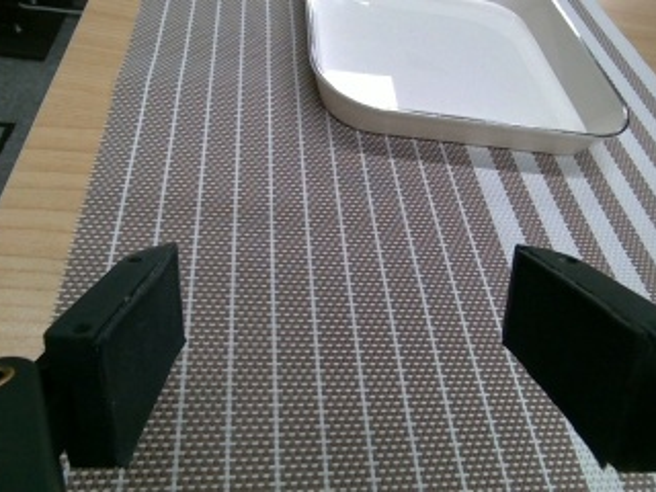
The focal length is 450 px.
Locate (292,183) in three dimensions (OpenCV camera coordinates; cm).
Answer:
(-1.4, -2.4, 16.9)

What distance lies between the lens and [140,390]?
7.3 centimetres

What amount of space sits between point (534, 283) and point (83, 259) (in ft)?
0.409

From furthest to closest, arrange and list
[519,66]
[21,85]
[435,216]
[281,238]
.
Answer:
[21,85] > [519,66] > [435,216] > [281,238]

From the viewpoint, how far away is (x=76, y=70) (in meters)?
0.179

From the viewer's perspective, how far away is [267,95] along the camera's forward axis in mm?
194

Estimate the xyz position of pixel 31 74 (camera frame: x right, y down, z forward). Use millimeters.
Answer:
(-731, -422, 1053)

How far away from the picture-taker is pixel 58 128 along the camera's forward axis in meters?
0.161

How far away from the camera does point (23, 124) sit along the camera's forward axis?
96.7 centimetres

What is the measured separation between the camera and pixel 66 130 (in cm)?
16.1

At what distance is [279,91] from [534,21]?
0.185 m

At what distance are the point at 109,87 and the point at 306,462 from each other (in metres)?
0.160

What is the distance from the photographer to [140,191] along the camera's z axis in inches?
5.99

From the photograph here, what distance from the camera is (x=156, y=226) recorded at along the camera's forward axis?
14.6 centimetres

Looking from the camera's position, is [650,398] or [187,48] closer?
[650,398]

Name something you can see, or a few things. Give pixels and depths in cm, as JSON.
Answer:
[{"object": "striped placemat", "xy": [302, 267], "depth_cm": 14.9}]

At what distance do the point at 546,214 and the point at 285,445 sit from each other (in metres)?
0.141

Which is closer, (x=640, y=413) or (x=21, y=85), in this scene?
(x=640, y=413)
